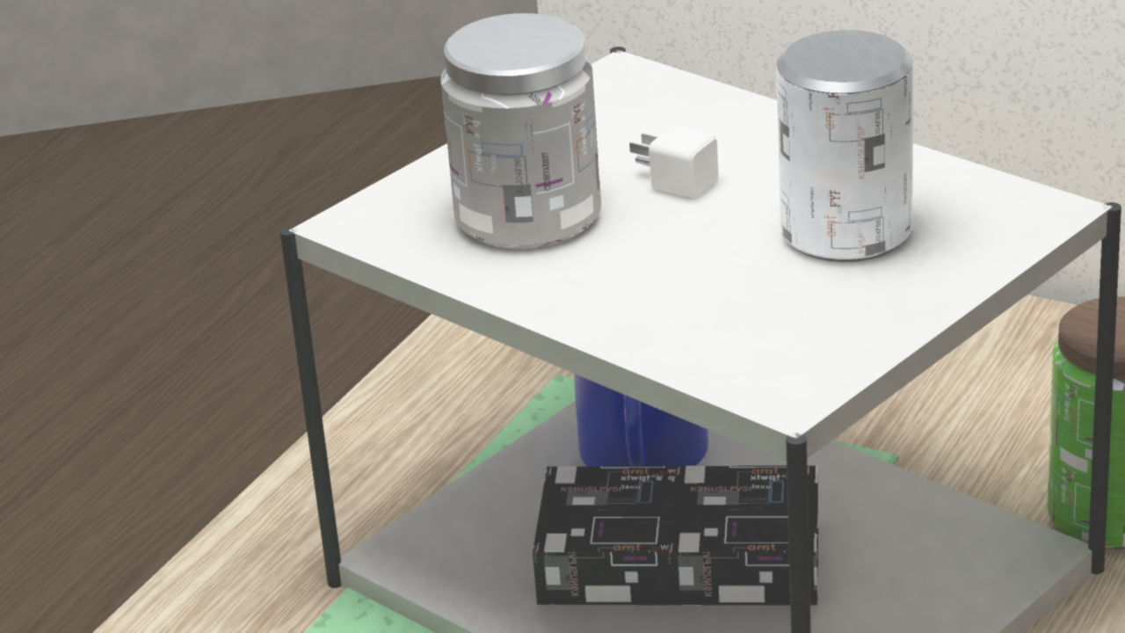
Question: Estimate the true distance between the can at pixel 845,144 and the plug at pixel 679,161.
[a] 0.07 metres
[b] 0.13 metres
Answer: [b] 0.13 metres

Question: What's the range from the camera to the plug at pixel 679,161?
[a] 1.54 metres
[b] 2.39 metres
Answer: [a] 1.54 metres

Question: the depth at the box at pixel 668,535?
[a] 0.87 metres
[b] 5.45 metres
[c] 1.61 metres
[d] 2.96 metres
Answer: [c] 1.61 metres

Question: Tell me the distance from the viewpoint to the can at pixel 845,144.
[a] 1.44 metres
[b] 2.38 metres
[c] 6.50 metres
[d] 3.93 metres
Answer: [a] 1.44 metres

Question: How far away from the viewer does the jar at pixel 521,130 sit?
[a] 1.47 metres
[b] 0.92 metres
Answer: [a] 1.47 metres

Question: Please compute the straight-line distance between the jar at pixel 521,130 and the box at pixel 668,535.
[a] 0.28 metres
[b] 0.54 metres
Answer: [a] 0.28 metres

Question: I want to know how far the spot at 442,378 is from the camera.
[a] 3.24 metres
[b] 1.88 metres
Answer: [b] 1.88 metres

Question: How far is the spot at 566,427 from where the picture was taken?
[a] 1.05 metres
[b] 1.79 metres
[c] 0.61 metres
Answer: [b] 1.79 metres

